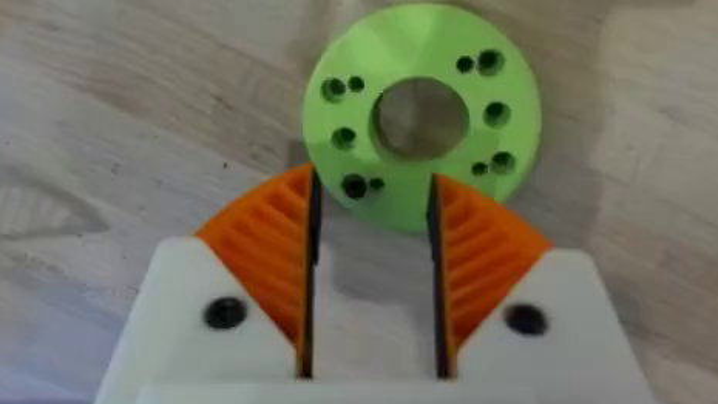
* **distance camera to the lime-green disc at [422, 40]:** 20.2 centimeters.
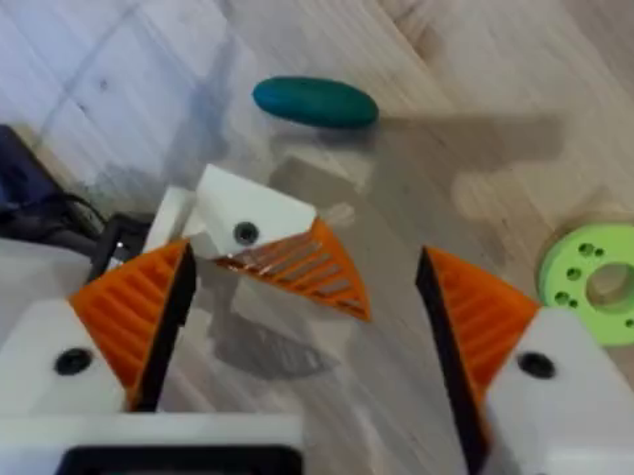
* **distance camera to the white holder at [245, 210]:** 20.6 centimeters.
